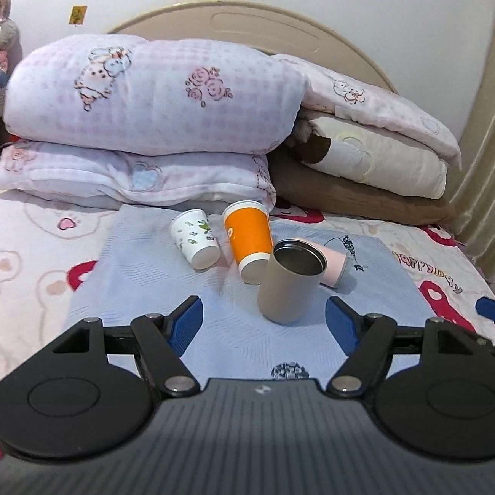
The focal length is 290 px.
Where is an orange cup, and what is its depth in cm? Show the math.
Location: (249, 241)
Edge pixels: (230, 245), (272, 239)
Apparent span = √((272 − 230)² + (245 − 239)²) = 42 px
Real span ≈ 7.0 cm
Distance from the camera = focal length × real span ÷ apparent span = 290 × 7.0 ÷ 42 = 48.3 cm
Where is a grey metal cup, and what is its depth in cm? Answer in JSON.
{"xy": [290, 284], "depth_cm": 35.3}
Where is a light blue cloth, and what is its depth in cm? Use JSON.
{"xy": [136, 274], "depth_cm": 40.7}
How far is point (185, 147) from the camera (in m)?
0.517
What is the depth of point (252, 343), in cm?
36.3
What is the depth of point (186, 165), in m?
0.537
